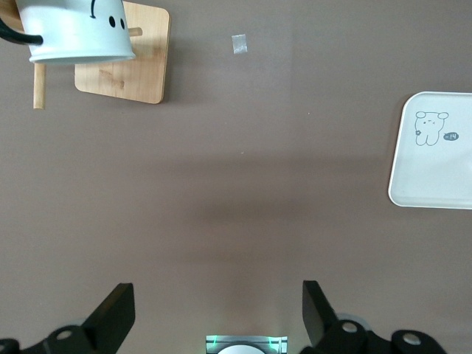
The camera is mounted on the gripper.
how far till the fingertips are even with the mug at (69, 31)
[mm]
around 91 millimetres
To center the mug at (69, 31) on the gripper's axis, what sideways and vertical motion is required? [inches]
left by 5.2 inches, up by 7.1 inches
